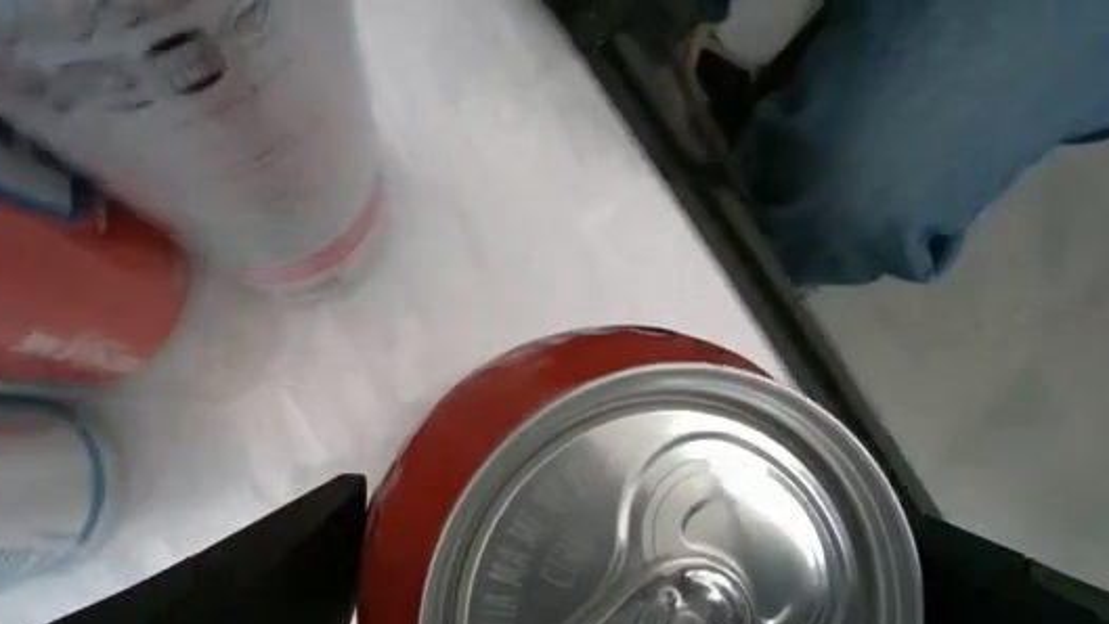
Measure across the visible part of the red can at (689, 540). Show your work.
True size ≈ 6.3 cm
Opposite edges: (367, 540), (912, 540)
Size in pixels = 912 - 367 = 545 px
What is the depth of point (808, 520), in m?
0.07
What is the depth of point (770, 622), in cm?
7.1
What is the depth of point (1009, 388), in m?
1.11
